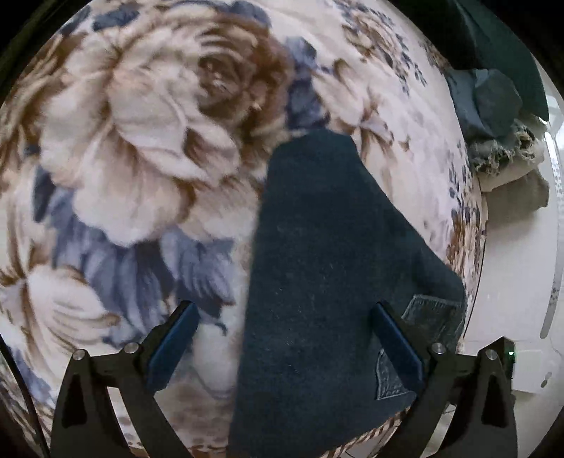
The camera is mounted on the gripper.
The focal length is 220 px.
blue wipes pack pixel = Not in the image.
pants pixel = [317, 282]
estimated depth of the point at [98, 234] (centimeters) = 8.7
